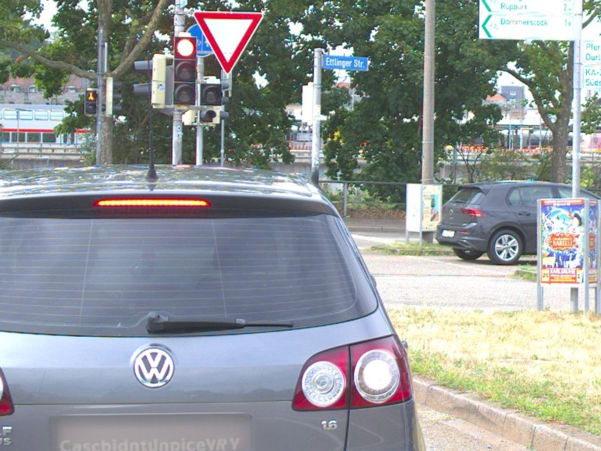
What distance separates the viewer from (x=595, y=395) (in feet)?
38.5

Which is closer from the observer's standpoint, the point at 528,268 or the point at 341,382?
the point at 341,382

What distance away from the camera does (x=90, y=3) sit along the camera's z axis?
151ft

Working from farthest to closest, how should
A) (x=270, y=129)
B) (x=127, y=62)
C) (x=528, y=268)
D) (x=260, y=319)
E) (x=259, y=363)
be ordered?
(x=270, y=129) → (x=127, y=62) → (x=528, y=268) → (x=260, y=319) → (x=259, y=363)

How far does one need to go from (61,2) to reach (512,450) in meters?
34.3

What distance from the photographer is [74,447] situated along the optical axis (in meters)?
5.42

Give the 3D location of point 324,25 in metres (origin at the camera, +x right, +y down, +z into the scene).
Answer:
(0.59, -4.89, 46.44)

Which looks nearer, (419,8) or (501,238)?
(501,238)

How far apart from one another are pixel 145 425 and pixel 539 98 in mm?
45237

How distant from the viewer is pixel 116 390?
213 inches

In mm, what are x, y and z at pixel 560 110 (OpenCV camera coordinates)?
(6734, -2962, 48637)

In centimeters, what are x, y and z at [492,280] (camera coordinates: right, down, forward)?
(289, 82, 2827)

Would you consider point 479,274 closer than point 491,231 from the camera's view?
Yes

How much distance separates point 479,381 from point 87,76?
36549 millimetres

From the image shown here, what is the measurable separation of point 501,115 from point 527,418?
3698cm

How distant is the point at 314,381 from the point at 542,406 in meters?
6.03

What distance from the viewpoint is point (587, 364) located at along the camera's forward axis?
14.1 m

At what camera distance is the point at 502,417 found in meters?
11.1

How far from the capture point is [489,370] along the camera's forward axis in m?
13.4

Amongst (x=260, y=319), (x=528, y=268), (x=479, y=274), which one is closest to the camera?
(x=260, y=319)

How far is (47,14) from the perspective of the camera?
43421 mm

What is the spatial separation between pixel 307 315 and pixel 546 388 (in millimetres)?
5783

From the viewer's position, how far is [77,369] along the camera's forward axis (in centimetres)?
547
